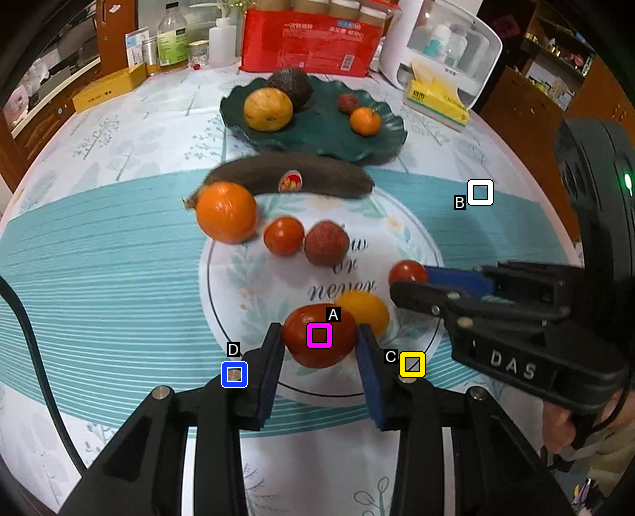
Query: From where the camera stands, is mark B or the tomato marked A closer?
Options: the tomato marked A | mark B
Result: the tomato marked A
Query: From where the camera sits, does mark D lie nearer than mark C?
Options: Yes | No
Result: Yes
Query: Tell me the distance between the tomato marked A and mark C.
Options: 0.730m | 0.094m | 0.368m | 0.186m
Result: 0.094m
